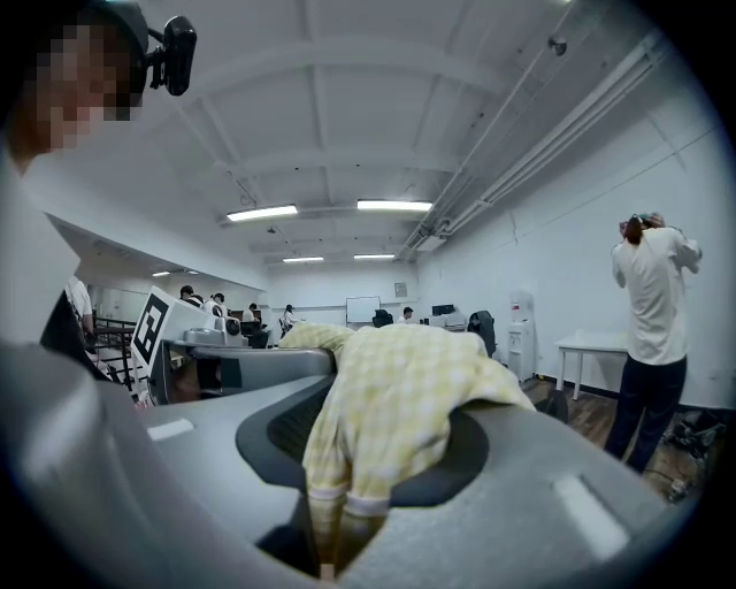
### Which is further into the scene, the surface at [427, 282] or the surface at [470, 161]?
the surface at [427, 282]

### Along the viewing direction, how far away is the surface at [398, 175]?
9.0 ft

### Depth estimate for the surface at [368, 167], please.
8.4 ft

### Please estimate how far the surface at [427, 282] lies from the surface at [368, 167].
12.4 ft

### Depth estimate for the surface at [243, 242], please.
13.4 ft

